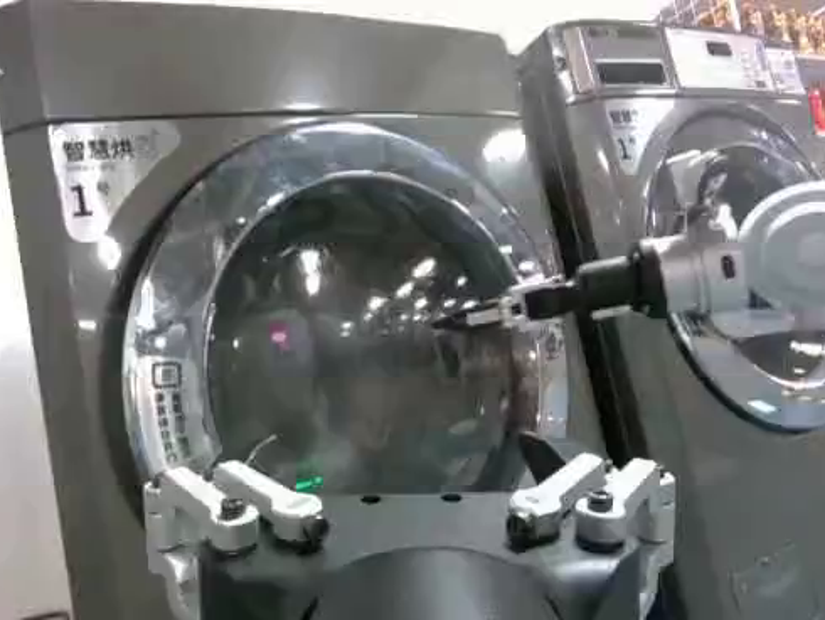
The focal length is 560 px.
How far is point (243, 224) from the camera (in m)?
0.549
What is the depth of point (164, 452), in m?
0.483
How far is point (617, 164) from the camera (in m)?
0.829
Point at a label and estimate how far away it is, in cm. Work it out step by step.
Position in the image: (778, 56)
Edges: (779, 49), (790, 93)
Span in pixels = sqrt((790 - 779)^2 + (93 - 49)^2) = 45 px
Real span: about 9.2 cm
Distance = focal length * real span / span in pixels = 560 * 9.2 / 45 = 114.5 cm
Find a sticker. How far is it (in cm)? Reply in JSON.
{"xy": [637, 115], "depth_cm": 86.5}
